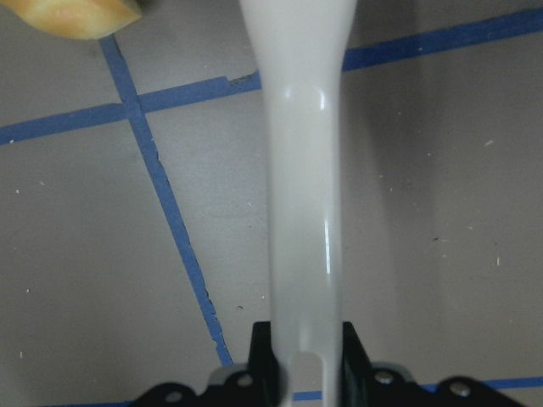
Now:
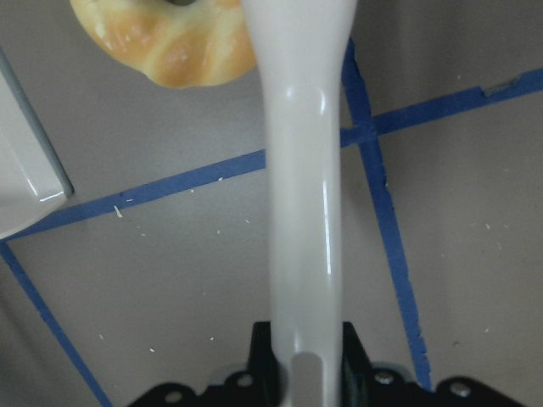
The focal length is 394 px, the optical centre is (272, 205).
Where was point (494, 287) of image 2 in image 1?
[264, 260]
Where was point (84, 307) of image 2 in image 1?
out of view
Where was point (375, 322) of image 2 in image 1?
[169, 285]
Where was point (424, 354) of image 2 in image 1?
[215, 317]
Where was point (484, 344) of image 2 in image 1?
[264, 311]
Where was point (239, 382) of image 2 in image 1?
on the gripper
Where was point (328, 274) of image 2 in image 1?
moved
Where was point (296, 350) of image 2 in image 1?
moved
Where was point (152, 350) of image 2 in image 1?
out of view
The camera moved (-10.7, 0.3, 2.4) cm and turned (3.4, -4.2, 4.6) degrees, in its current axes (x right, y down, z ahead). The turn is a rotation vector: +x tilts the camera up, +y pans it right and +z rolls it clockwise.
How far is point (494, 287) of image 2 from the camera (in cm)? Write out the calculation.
Same point in image 1: (264, 260)
Lens distortion: small
With the camera's turn undone = (264, 260) rotated by (-3.4, 4.2, -4.6) degrees = (298, 283)
Parallax in x = 298 − 494 = -196 px
Pixels from centre = 298 − 272 = 26 px
Depth = (focal length × move right − pixels from centre × move ahead) / parallax = (394 × (-10.7) − 26 × 2.4) / (-196) = (-4215.8 − 62.4) / (-196) = -4278.2 / (-196) = 21.8 cm
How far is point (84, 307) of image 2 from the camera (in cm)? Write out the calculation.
Same point in image 1: out of view, so can't triangulate
Depth ≈ 26.7 cm
